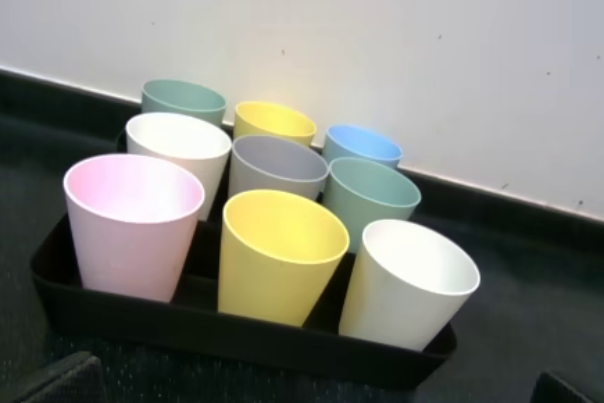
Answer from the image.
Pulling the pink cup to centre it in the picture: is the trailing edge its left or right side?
left
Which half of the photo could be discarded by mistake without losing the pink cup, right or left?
right
